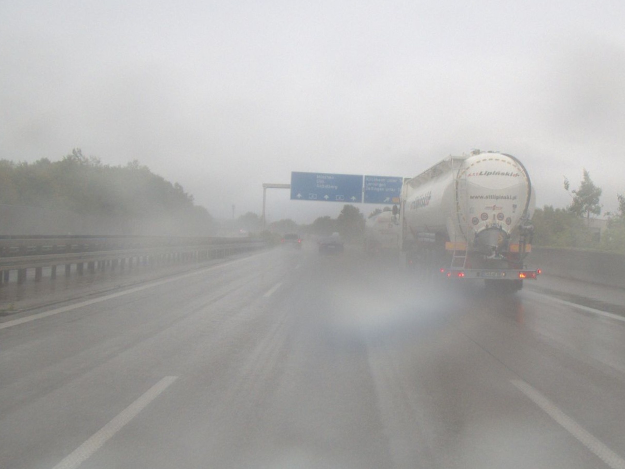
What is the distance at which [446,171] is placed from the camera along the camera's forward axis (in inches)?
972

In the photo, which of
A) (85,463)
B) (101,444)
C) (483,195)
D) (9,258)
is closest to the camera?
(85,463)

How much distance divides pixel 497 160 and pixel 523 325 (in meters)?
4.06

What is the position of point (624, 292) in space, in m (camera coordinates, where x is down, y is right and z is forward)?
(1.89, 10.72, 28.19)

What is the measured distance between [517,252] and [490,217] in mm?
1258

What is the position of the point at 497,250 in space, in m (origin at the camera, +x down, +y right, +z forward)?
(0.38, 4.69, 21.07)

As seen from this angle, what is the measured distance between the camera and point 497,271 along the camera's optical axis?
68.5 ft

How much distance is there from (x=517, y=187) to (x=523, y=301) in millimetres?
2761

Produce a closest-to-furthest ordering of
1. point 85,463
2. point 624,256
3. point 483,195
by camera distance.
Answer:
1. point 85,463
2. point 483,195
3. point 624,256

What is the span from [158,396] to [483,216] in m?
14.1

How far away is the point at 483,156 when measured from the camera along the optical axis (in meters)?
20.9

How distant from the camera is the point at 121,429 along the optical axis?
6739 mm

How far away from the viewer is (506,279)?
2082 cm

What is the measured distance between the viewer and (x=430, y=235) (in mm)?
26098

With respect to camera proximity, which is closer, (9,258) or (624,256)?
(9,258)

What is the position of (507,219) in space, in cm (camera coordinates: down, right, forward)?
(-35, 488, 2075)

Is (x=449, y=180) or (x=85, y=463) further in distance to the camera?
(x=449, y=180)

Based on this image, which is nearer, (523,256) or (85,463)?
(85,463)

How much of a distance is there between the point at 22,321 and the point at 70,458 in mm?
9469

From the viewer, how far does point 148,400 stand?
7931 mm

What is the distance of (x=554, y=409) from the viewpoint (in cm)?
749

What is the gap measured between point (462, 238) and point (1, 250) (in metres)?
11.6

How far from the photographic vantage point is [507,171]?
68.4 ft
